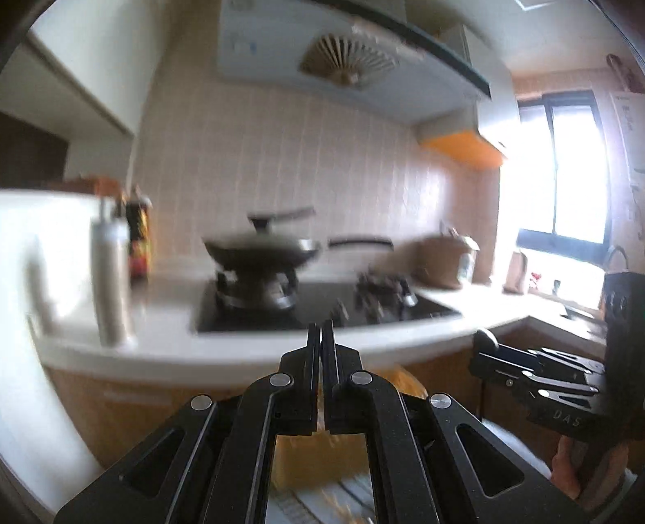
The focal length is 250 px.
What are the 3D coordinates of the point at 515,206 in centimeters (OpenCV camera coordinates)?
(122.2, -36.3, 121.9)

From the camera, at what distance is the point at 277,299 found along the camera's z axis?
630 mm

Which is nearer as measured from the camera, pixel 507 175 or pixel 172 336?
pixel 172 336

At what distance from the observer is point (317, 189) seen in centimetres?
96.7

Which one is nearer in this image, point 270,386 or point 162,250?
point 270,386

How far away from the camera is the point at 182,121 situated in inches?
28.33

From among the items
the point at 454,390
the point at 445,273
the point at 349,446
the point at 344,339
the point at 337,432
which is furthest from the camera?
the point at 445,273

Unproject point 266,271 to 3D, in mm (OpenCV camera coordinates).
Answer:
(-132, 22, 581)

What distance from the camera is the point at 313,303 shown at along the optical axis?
0.661 metres

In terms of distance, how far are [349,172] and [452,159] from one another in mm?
690

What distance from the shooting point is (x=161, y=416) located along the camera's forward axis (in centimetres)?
32.2

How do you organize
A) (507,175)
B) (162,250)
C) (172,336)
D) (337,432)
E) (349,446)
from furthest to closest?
(507,175) → (162,250) → (172,336) → (349,446) → (337,432)

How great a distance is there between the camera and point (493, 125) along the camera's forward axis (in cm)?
80.8

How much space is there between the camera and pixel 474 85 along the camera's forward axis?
1.889 ft

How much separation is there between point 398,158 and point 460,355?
88.9cm

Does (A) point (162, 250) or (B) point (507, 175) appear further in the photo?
(B) point (507, 175)

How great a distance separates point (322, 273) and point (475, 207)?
42.28 inches

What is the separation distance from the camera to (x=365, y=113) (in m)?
0.976

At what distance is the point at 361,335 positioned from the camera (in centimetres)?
49.4

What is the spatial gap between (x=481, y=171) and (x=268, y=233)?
4.587 feet

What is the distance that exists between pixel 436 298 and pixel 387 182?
55.8cm

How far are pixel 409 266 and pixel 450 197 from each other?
0.478m

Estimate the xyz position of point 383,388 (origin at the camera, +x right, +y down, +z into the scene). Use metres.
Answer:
(0.020, 0.041, 0.072)
